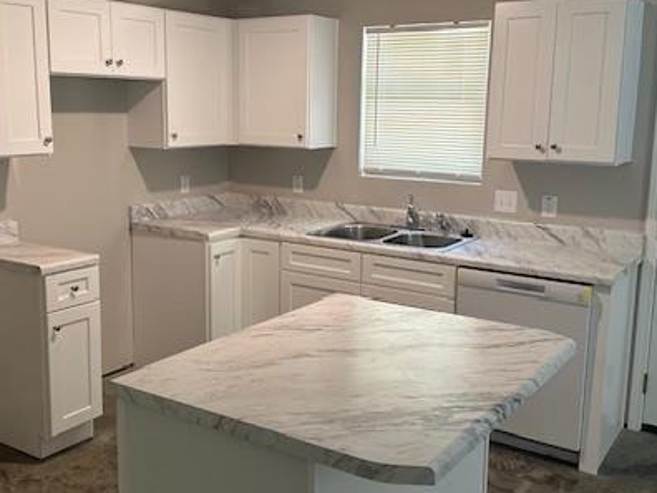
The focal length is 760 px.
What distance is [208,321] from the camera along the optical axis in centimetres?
431

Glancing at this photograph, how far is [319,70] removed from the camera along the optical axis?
456 cm

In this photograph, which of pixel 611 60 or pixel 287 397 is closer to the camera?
pixel 287 397

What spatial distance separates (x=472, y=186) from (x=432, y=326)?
6.63 ft

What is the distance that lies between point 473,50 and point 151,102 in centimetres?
186

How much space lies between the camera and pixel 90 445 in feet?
12.1

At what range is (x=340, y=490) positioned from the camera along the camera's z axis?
1.80 metres

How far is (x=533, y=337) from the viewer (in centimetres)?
236

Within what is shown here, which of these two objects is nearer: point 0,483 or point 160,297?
point 0,483

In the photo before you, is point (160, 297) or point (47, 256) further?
point (160, 297)

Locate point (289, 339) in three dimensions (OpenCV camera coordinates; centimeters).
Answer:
(-12, 28, 231)

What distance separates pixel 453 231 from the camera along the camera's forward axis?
4.39 metres

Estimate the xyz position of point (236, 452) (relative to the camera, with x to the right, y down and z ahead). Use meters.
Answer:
(-0.22, 0.48, 1.78)

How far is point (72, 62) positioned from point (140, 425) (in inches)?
92.9

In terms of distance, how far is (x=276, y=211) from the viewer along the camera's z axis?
5051 mm

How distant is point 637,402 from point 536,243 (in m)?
0.97

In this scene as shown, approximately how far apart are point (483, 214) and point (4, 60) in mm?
2621

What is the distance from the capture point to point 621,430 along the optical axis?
401 centimetres

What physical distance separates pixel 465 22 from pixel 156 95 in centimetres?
179

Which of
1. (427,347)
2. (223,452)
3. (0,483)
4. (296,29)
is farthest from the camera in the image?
(296,29)

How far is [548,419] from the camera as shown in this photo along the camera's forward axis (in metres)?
3.59

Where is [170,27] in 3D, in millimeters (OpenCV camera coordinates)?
(-901, -1245, 4248)

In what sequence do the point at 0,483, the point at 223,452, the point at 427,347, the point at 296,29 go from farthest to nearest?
the point at 296,29 → the point at 0,483 → the point at 427,347 → the point at 223,452
